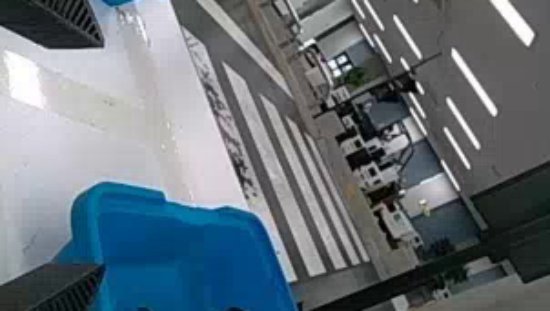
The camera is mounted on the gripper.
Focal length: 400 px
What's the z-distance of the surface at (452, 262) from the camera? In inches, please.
56.7in

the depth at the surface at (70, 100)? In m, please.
0.344m

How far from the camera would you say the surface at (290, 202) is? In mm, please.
3780mm

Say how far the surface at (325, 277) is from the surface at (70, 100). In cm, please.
354.1cm

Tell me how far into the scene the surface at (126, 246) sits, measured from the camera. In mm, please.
273mm

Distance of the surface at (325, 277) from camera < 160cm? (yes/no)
no

